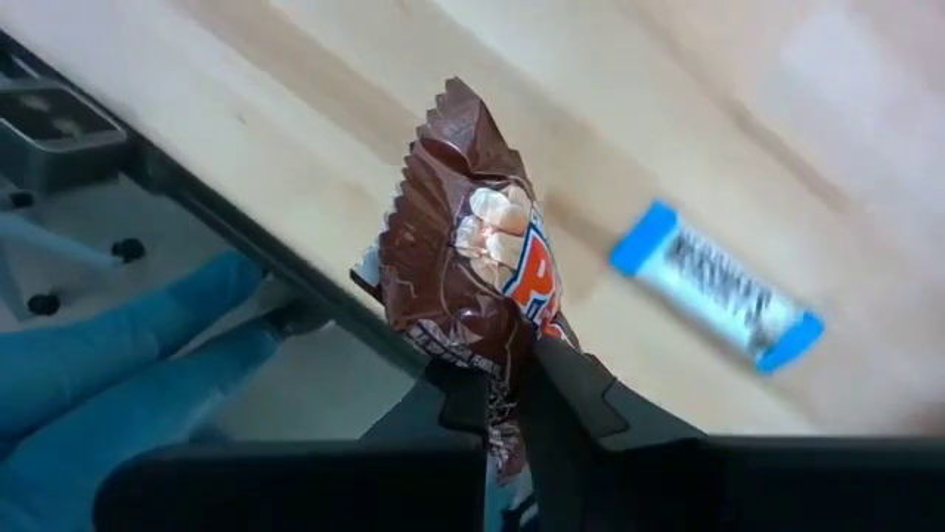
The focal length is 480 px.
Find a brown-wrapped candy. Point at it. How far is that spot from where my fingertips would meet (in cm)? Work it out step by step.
Where the fingertips would meet: pixel (517, 344), depth: about 10.9 cm
Brown-wrapped candy: pixel (458, 271), depth: about 8.2 cm
Forward = object depth - fingertip depth = 8.2 - 10.9 = -2.7 cm
Right of the fingertips: about -1.3 cm
Down from the fingertips: about -1.7 cm
Distance = sqrt(forward^2 + right^2 + down^2) = sqrt((-2.7)^2 + (-1.3)^2 + (-1.7)^2) = 3.4 cm
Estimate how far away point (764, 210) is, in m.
0.206
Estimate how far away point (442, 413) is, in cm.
6.4
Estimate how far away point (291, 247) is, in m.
0.256
